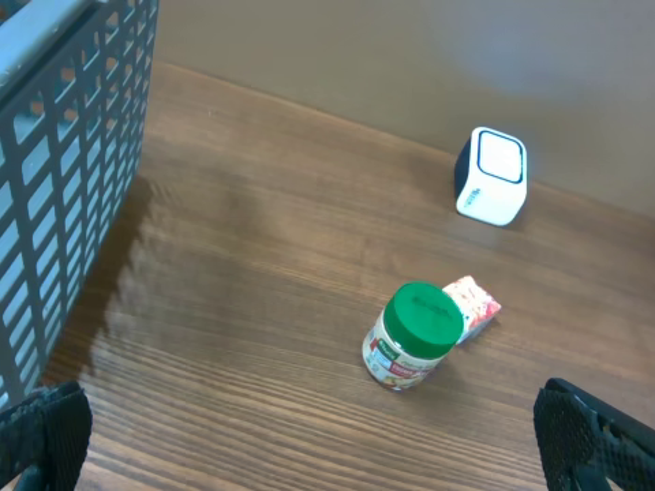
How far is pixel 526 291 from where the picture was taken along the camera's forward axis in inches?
22.56

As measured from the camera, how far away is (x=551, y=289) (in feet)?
1.938

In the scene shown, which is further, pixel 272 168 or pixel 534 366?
pixel 272 168

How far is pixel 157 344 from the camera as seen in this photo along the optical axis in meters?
0.382

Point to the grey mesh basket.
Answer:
(3,177)

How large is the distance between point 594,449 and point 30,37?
0.191m

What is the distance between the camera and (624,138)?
28.32 inches

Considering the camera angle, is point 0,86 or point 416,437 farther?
point 416,437

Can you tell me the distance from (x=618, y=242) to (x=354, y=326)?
1.728 ft

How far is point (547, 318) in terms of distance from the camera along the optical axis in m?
0.548

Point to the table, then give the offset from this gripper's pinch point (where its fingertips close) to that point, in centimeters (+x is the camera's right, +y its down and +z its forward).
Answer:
(289, 191), offset (-4.6, -10.4, 48.3)

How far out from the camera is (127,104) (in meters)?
0.347

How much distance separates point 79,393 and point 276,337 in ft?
1.099

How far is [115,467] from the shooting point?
0.309 m

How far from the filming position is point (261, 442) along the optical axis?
1.152 feet

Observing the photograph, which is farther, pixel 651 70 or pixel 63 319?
pixel 651 70

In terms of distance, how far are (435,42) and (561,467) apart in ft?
2.214

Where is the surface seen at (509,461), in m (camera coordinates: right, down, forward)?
(0.165, 0.196, 0.401)

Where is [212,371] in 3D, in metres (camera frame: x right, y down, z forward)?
(-0.100, 0.109, 0.379)
